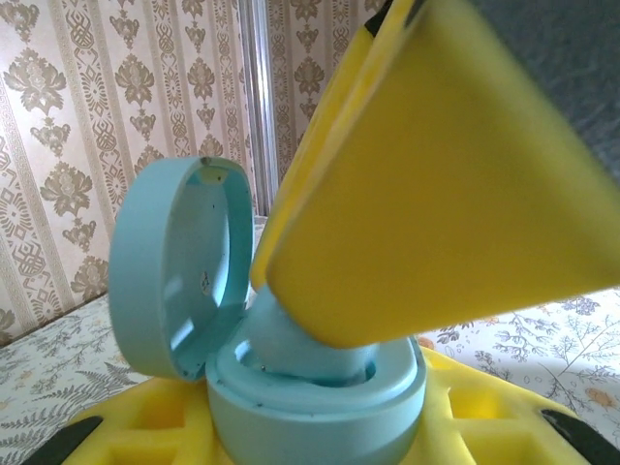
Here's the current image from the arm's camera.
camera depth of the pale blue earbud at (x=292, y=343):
5.8 cm
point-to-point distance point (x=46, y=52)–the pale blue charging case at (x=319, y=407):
58.1 cm
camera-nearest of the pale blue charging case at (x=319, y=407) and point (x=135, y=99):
The pale blue charging case at (x=319, y=407)
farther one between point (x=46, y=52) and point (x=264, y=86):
Point (x=264, y=86)
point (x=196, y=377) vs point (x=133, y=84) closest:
Point (x=196, y=377)
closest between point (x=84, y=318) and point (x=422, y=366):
Point (x=422, y=366)
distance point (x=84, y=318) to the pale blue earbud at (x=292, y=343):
54.0 cm
